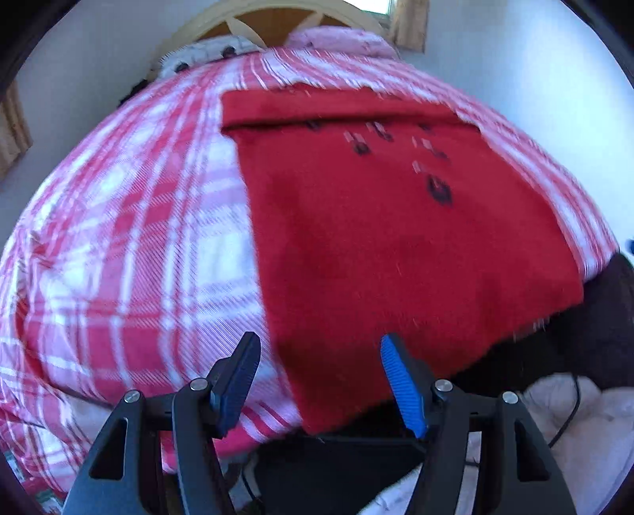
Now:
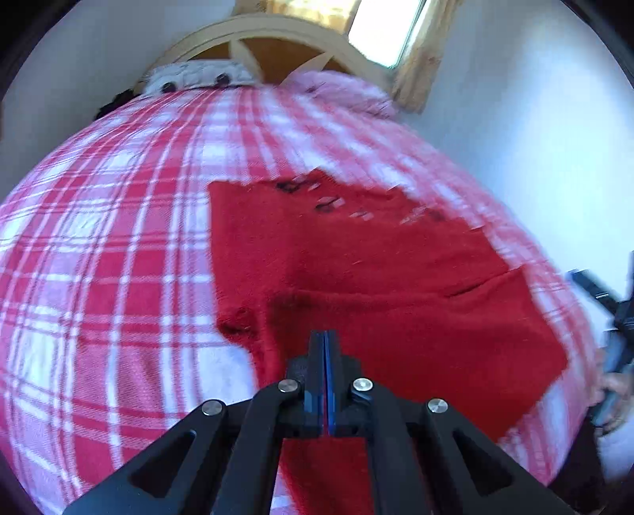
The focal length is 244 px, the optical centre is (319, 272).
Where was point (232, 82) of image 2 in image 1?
[237, 51]
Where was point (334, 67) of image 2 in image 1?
[328, 23]
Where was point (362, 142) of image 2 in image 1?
[347, 71]
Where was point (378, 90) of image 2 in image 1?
[373, 35]
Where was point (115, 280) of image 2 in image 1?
[165, 141]
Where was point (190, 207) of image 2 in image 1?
[210, 110]
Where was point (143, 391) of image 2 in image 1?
[175, 162]
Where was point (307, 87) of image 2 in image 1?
[305, 43]
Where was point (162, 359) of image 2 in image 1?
[188, 151]
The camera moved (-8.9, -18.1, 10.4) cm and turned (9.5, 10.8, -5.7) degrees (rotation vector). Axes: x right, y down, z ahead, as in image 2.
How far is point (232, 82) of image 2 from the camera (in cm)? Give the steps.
Same point in image 1: (237, 51)
Lens distortion: too large to triangulate
Estimated depth ≈ 86.6 cm
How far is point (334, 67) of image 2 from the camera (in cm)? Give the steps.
Same point in image 1: (328, 23)
Lens distortion: too large to triangulate
Estimated depth ≈ 120.4 cm
